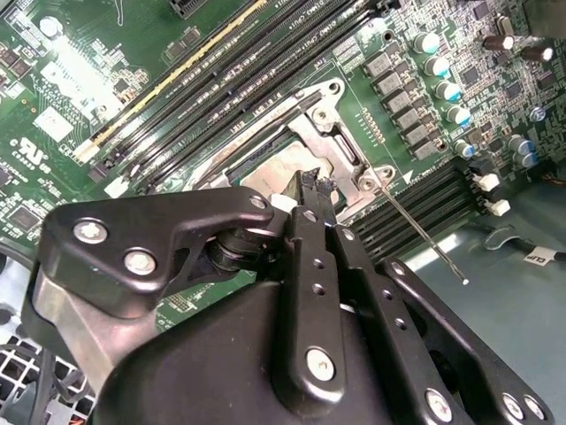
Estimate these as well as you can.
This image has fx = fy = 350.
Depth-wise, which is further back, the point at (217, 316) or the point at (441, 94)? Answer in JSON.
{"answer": "point at (441, 94)"}
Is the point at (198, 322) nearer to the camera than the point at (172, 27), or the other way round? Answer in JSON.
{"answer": "point at (198, 322)"}
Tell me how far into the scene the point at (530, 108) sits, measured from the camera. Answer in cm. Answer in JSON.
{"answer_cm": 18.3}
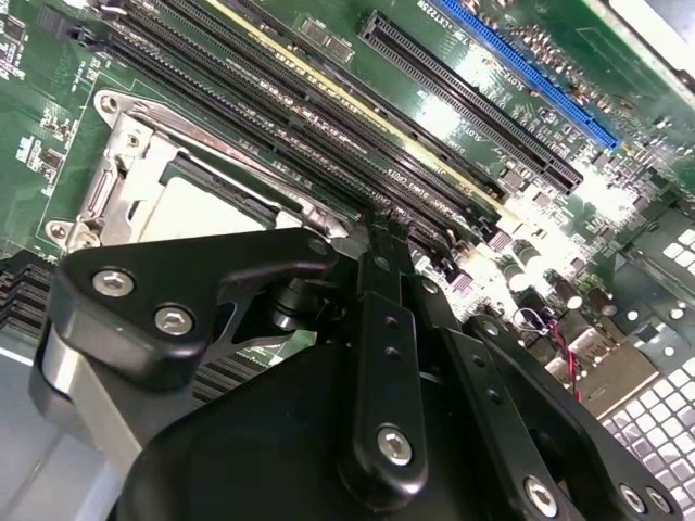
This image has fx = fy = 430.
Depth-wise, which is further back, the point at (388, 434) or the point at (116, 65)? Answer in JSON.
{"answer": "point at (116, 65)"}
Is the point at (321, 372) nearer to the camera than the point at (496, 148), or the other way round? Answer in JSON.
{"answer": "point at (321, 372)"}
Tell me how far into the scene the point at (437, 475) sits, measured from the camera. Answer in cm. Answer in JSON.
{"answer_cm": 7.1}
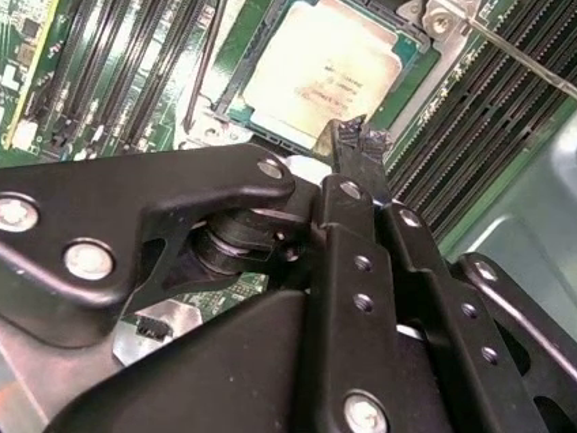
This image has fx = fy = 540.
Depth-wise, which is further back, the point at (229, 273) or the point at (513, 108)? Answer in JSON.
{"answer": "point at (513, 108)"}
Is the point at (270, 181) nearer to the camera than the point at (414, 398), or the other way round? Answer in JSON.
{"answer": "point at (414, 398)"}
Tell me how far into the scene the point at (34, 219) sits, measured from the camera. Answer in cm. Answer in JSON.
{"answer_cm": 7.4}
